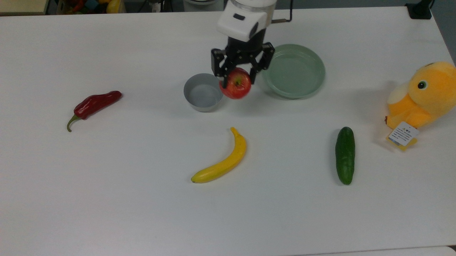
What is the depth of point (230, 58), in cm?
67.9
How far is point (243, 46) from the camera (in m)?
0.637
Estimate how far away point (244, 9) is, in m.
0.572
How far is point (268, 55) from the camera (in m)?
0.707
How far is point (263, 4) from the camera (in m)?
0.564
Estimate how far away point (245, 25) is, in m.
0.559
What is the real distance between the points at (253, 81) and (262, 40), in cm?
13.1
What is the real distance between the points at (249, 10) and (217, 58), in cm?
12.9
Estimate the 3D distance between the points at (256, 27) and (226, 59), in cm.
14.3
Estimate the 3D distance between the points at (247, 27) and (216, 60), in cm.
13.0
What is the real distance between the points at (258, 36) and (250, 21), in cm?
6.8
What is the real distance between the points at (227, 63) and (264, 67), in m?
0.092
